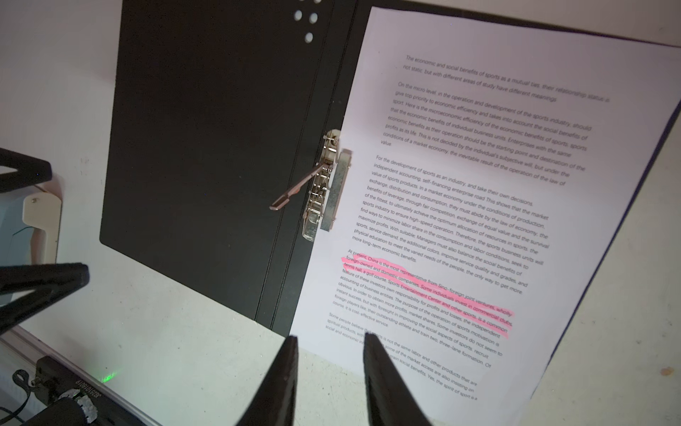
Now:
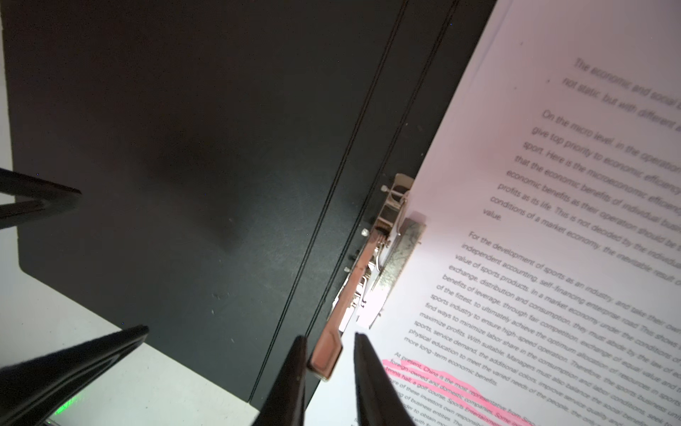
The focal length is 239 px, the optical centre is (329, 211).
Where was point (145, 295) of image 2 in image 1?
[184, 242]
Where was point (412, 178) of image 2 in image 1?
[339, 130]
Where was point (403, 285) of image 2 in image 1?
[345, 197]
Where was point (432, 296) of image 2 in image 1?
[363, 202]
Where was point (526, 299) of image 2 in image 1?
[418, 193]
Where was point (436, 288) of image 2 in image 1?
[365, 196]
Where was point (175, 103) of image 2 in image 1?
[210, 109]
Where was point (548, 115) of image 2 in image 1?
[401, 84]
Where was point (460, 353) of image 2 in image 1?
[388, 241]
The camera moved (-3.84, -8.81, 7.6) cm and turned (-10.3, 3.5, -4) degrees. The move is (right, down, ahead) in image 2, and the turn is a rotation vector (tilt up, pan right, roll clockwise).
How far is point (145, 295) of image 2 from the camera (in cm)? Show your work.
In image 1: (184, 242)
Lens distortion: small
Corrected for the turn = (184, 242) rotated by (10.3, -3.5, 4) degrees = (163, 188)
Parallax in y = 188 - 295 = -107 px
Pixels from centre = 188 - 211 = -23 px
Depth = (focal length × move down - pixels from centre × move ahead) / parallax = (239 × (-8.81) - (-23) × 7.6) / (-107) = (-2105.59 - (-174.8)) / (-107) = -1930.79 / (-107) = 18.0 cm
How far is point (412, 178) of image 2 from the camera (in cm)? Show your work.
In image 1: (339, 130)
Lens distortion: small
Corrected for the turn = (339, 130) rotated by (10.3, -3.5, 4) degrees = (332, 79)
Parallax in y = 79 - 178 = -99 px
Pixels from centre = 79 - 211 = -132 px
Depth = (focal length × move down - pixels from centre × move ahead) / parallax = (239 × (-8.81) - (-132) × 7.6) / (-99) = (-2105.59 - (-1003.2)) / (-99) = -1102.39 / (-99) = 11.1 cm
